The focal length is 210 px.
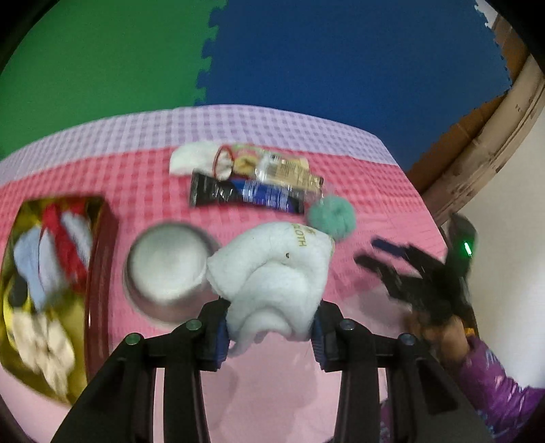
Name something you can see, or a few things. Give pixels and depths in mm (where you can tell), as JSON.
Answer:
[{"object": "pale fluffy white cloth", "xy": [272, 276], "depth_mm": 98}, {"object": "round steel bowl", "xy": [167, 269], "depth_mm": 176}, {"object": "purple sleeve", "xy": [493, 385]}]

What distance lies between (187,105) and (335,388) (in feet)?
1.873

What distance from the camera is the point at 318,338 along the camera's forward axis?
0.255 ft

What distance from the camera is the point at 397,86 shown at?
0.427 m

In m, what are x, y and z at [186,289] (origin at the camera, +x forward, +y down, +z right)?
(0.173, 0.053, -0.076)

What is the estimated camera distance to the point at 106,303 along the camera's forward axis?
0.164 metres

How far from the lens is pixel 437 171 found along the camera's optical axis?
0.957 m

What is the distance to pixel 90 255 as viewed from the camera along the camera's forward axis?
0.478ft

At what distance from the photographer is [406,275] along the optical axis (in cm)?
20.2

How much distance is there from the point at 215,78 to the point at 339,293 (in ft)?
1.530

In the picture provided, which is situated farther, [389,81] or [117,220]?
[389,81]

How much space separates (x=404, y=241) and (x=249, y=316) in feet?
1.274

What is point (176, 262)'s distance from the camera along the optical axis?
18.1cm

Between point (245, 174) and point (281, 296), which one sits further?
point (245, 174)

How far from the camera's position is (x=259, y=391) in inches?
6.82

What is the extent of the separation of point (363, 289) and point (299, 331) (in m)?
0.221

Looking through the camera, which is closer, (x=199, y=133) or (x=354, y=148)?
(x=199, y=133)

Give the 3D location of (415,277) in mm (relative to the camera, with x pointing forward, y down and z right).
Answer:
(199, 54, 169)
